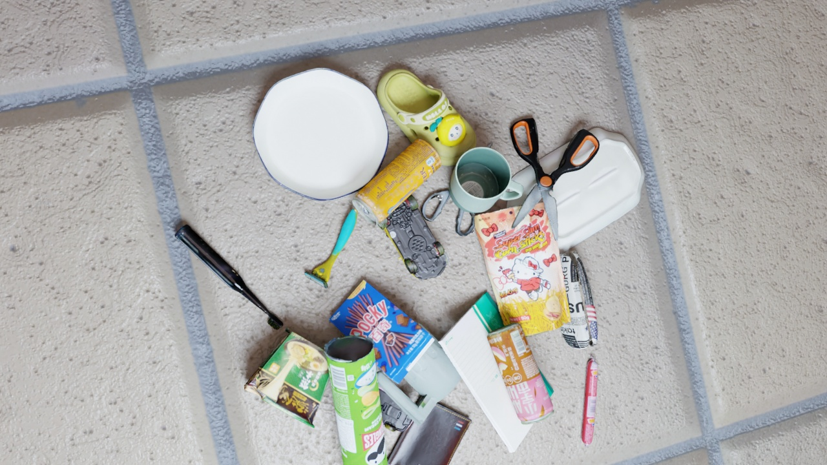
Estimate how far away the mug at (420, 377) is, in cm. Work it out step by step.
Endpoints: (383, 418), (458, 373)
Actual span ≈ 13.6 cm
Apparent span = √((458 − 383)² + (418 − 373)²) = 87 px
Focal length ≈ 590 px
Depth = focal length × actual span / apparent span = 590 × 13.6 / 87 = 92.2 cm
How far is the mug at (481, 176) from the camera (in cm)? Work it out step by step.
Endpoints: (449, 191), (510, 167)
Actual span ≈ 10.2 cm
Apparent span = √((510 − 449)² + (191 − 167)²) = 66 px
Depth = focal length × actual span / apparent span = 590 × 10.2 / 66 = 91.2 cm
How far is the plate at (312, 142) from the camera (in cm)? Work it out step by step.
Endpoints: (252, 133), (388, 133)
Actual span ≈ 21.2 cm
Apparent span = 388 − 252 = 136 px
Depth = focal length × actual span / apparent span = 590 × 21.2 / 136 = 92.0 cm
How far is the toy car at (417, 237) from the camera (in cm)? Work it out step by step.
Endpoints: (395, 208), (437, 276)
Actual span ≈ 12.8 cm
Apparent span = √((437 − 395)² + (276 − 208)²) = 80 px
Depth = focal length × actual span / apparent span = 590 × 12.8 / 80 = 94.4 cm
